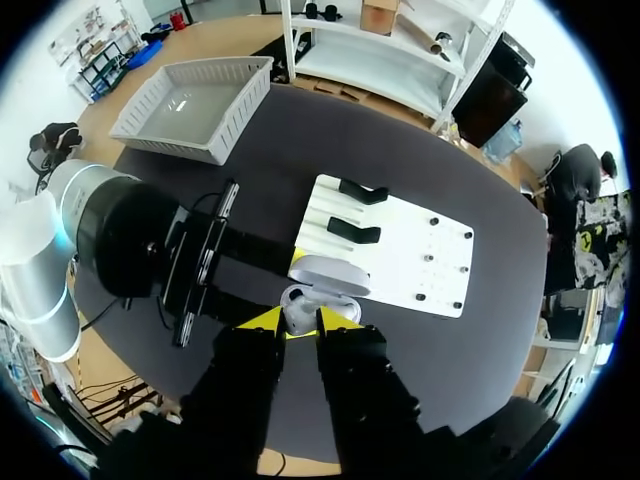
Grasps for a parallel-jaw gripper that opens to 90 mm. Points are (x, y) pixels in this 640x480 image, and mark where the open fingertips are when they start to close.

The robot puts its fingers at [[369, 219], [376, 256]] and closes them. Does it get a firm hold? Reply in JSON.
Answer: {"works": true}

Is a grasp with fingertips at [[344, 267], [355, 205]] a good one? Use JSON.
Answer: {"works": false, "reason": "blocked"}

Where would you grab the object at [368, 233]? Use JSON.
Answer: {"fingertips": [[347, 248], [354, 219]]}

